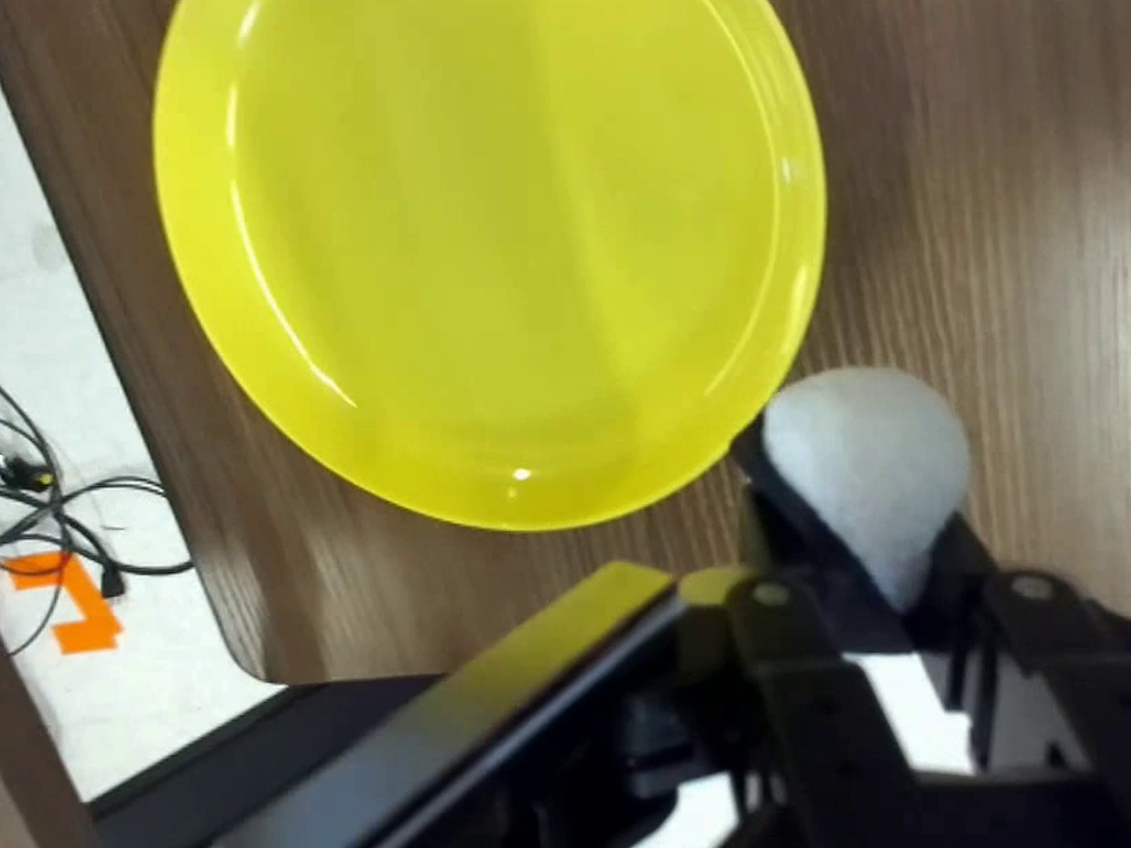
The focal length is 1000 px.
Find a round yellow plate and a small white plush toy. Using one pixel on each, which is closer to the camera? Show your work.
Round yellow plate: pixel (489, 212), depth ≈ 28.6 cm
Small white plush toy: pixel (866, 464), depth ≈ 14.6 cm
Compare the depths: 14.6 < 28.6
Closer: small white plush toy
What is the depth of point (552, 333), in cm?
29.6
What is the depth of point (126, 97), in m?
0.30
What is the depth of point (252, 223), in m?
0.30
